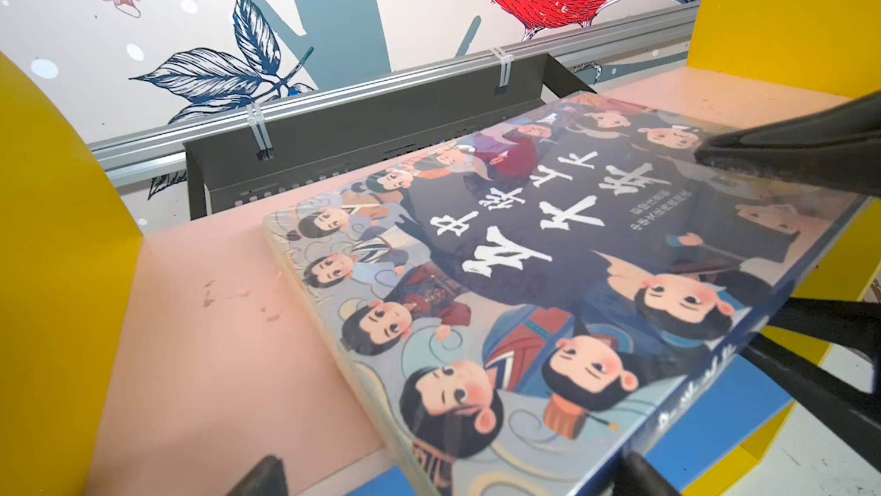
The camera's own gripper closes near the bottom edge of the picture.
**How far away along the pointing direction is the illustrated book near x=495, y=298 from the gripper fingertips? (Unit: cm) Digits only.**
5.2

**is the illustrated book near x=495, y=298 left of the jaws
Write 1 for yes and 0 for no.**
0

